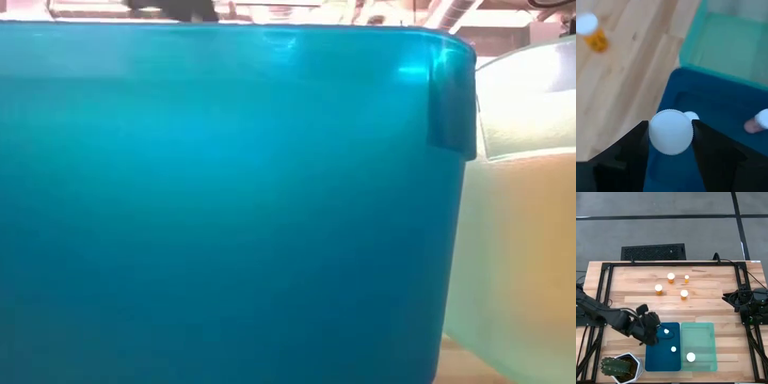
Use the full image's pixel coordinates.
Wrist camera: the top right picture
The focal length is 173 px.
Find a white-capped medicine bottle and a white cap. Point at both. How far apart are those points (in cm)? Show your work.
White-capped medicine bottle: at (671, 132), depth ~ 9.3 cm
White cap: at (657, 139), depth ~ 9.3 cm
Offset across the image ~ 0.8 cm
Depth offset = 9.3 - 9.3 = 0.0 cm
Total distance = sqrt(offset across the image**2 + depth offset**2) = sqrt(0.8**2 + 0.0**2) = 0.8 cm
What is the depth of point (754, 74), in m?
0.307
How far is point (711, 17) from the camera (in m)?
0.356
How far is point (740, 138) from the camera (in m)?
0.276
